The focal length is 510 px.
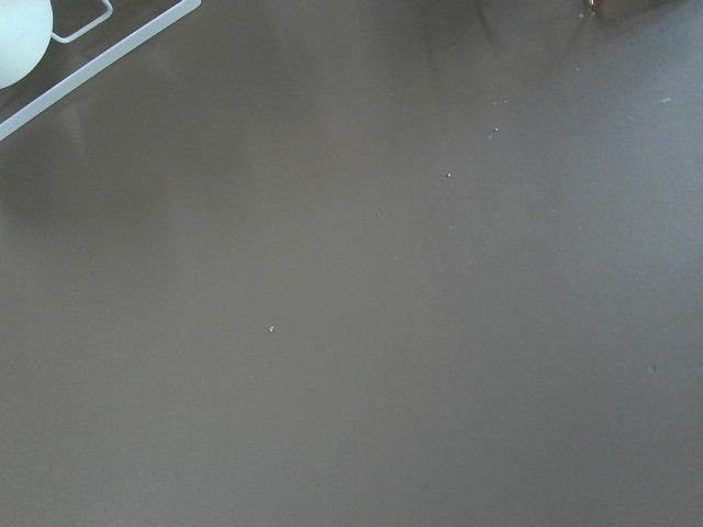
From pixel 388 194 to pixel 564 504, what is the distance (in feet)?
0.834

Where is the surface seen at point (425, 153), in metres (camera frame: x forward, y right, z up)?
(0.366, 0.053, 0.081)

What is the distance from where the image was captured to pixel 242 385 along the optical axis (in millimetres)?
359

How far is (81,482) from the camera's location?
35.4cm

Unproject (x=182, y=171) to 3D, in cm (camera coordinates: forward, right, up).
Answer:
(36.1, -12.0, 6.7)

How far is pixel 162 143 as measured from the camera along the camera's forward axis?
1.186ft

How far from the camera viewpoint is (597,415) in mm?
366

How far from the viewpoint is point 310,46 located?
0.366 meters

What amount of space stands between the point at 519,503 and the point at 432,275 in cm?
17.4

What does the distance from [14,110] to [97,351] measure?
179mm

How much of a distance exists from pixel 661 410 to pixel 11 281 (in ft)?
1.545

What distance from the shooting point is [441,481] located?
0.362 meters

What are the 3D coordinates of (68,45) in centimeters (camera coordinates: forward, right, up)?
(35.8, -20.0, 15.6)

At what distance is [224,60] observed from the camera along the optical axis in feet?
1.194

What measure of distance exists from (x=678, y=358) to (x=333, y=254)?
260mm

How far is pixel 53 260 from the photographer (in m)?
0.357

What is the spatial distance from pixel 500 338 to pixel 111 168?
0.987 feet

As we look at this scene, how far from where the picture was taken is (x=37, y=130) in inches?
14.15
